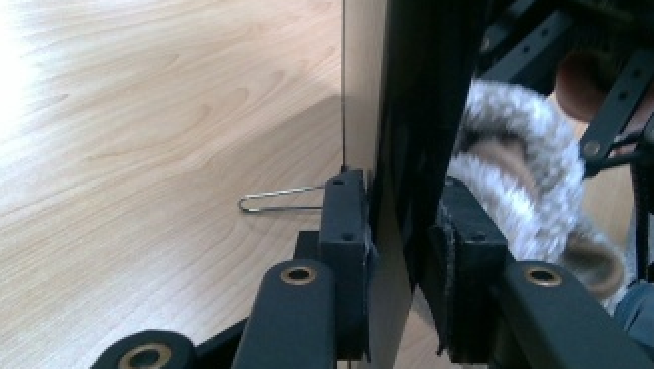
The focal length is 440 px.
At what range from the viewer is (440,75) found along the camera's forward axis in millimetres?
64

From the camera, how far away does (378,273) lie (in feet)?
0.310

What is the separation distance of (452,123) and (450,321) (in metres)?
0.038

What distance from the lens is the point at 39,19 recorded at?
357 millimetres

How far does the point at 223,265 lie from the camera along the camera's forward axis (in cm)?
26.3

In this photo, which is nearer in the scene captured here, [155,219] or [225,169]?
[155,219]

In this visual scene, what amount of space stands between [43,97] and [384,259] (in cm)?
30.6

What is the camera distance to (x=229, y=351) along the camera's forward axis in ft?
0.234

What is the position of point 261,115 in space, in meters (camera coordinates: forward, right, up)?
(0.362, -0.053, 0.056)

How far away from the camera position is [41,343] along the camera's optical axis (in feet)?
0.686

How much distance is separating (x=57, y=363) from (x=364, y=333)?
19.1 cm

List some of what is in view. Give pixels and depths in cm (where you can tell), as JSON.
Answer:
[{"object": "thin dark board", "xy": [396, 263], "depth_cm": 8.9}, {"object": "pale tabletop", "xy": [105, 163], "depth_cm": 28.6}, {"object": "small bent wire clip", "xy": [275, 199]}]

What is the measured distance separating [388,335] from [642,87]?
0.430 ft

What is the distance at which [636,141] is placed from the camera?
15.6 cm

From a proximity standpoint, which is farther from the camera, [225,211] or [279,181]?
[279,181]

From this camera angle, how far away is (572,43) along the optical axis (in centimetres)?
17.8

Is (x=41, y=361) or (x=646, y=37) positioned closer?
(x=646, y=37)

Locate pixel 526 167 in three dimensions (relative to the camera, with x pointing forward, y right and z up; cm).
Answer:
(12.4, 5.8, 0.5)
